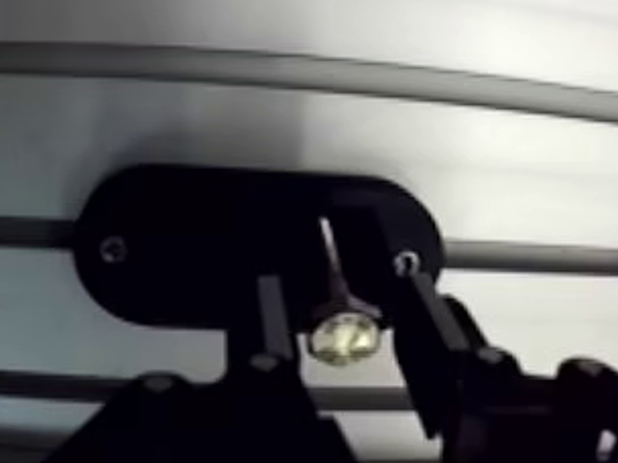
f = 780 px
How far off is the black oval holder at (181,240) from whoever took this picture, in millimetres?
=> 208 millimetres
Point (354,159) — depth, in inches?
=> 8.7 inches
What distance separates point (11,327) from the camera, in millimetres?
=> 219 millimetres
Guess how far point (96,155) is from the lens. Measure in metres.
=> 0.208 metres
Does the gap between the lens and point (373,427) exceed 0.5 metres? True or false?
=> False
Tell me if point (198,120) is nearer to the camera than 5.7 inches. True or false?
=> False
